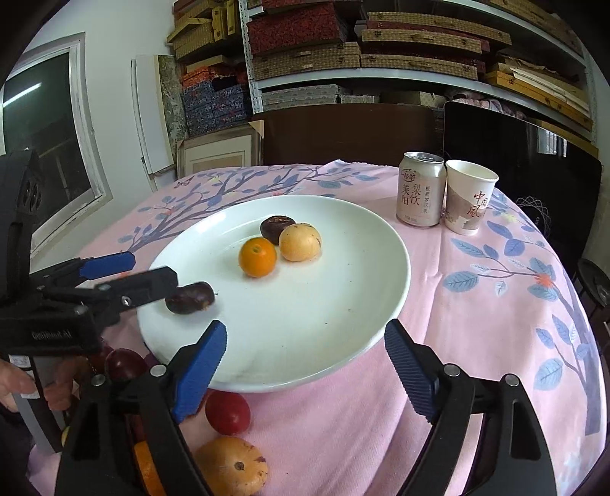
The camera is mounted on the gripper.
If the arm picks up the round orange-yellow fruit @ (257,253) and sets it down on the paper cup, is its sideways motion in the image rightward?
yes
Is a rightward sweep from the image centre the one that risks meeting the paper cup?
yes
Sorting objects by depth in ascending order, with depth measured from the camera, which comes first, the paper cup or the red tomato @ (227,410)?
the red tomato
